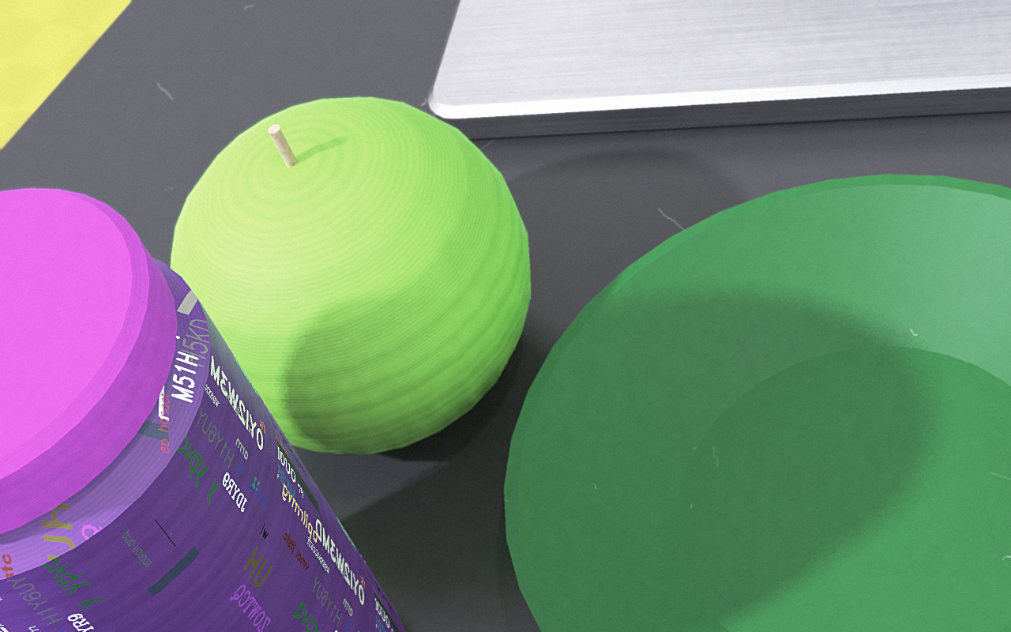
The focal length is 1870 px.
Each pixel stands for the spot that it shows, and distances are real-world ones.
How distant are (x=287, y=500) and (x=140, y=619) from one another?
3.7 cm

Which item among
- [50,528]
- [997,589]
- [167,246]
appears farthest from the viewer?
[167,246]

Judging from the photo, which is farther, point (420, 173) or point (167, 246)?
point (167, 246)

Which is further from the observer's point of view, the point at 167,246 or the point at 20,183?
the point at 20,183

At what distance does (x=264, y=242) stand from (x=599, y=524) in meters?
0.09

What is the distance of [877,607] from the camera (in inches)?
14.46

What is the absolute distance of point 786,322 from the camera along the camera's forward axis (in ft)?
1.35

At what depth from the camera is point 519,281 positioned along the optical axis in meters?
0.41

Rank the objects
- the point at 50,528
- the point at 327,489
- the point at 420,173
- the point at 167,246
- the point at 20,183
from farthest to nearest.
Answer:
the point at 20,183, the point at 167,246, the point at 327,489, the point at 420,173, the point at 50,528

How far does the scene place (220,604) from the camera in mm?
318

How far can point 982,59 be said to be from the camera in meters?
0.44

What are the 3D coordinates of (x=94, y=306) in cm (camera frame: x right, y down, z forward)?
(-6.5, -0.2, 29.5)

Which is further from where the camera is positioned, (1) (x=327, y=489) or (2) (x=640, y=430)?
(1) (x=327, y=489)

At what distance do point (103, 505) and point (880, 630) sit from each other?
0.513ft

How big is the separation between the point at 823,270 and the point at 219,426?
0.519 feet

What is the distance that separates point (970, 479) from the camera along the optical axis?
14.94 inches

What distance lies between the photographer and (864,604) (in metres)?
0.37

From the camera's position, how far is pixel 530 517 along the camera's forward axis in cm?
38.1

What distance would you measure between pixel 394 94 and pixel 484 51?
1.26 inches

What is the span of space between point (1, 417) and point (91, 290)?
0.03 meters

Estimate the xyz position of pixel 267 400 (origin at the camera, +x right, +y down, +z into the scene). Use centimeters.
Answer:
(-5.0, 1.8, 39.3)

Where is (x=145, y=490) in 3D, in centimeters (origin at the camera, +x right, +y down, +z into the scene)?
(-5.7, 2.7, 29.5)

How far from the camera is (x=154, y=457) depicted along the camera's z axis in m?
0.30
